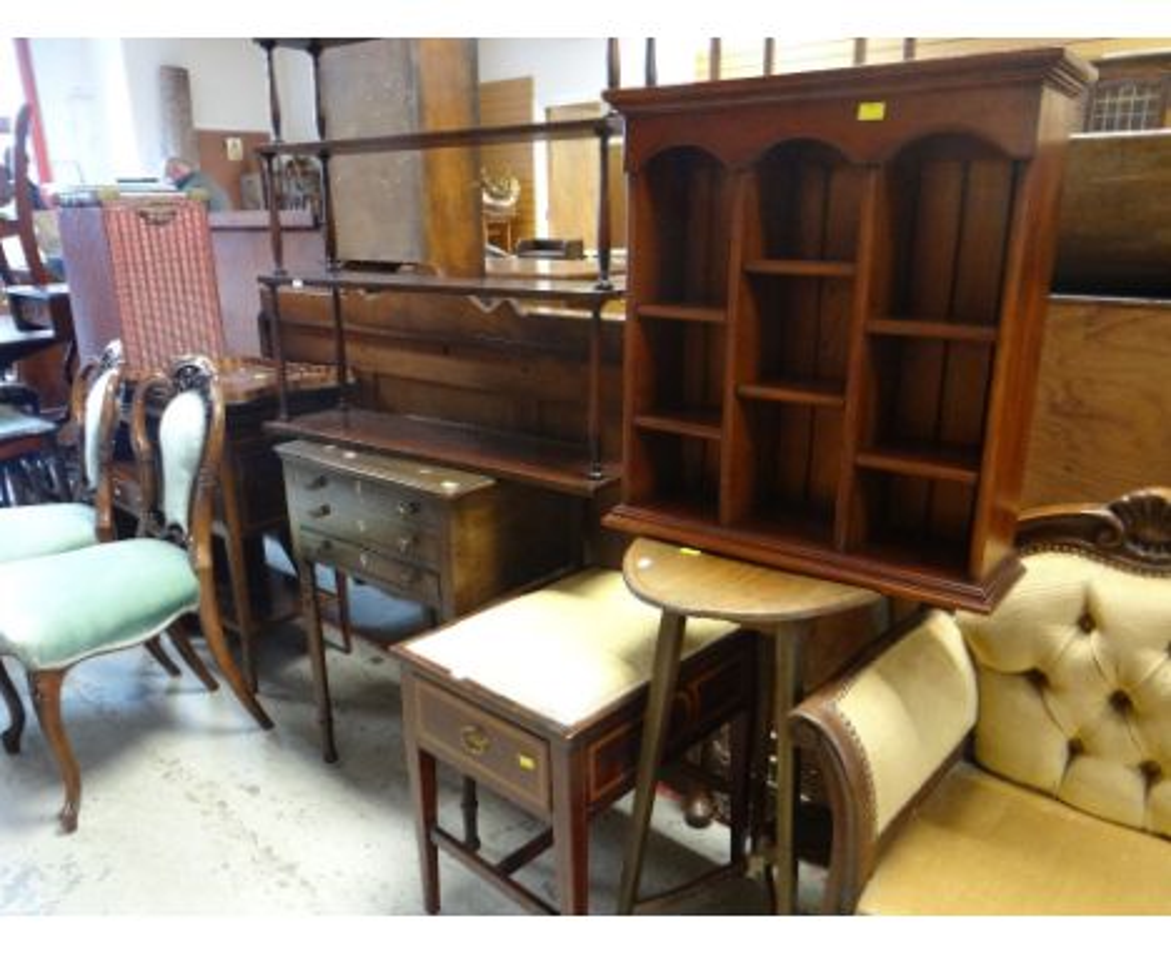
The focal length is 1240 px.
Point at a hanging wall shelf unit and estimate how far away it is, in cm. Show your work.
Pixel: (844, 316)
Endpoints: (799, 571), (884, 66)
Apparent span = √((884 − 799)² + (571 − 66)²) = 512 px
True span ≈ 80.0 cm
Depth = focal length × true span ÷ apparent span = 1240 × 80.0 ÷ 512 = 193.8 cm
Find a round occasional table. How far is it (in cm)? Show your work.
Pixel: (779, 674)
Endpoints: (734, 564), (774, 909)
Apparent span = √((774 − 734)² + (909 − 564)²) = 347 px
True span ≈ 53.7 cm
Depth = focal length × true span ÷ apparent span = 1240 × 53.7 ÷ 347 = 191.9 cm
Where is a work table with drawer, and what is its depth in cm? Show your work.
Pixel: (416, 534)
Endpoints: (291, 529), (579, 539)
Apparent span = √((579 − 291)² + (539 − 529)²) = 288 px
True span ≈ 58.7 cm
Depth = focal length × true span ÷ apparent span = 1240 × 58.7 ÷ 288 = 252.7 cm
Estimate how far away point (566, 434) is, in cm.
269.9
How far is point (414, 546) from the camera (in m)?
2.485
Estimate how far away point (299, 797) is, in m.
2.759
